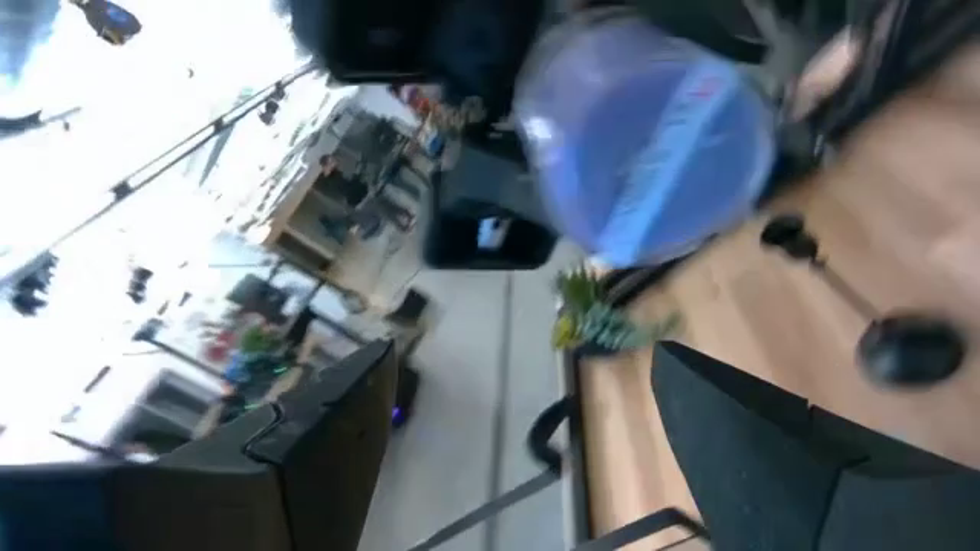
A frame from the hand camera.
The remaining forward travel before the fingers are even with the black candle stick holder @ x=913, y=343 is 25.1 cm.
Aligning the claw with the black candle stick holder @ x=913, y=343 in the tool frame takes 32.0 cm right and 12.4 cm down.
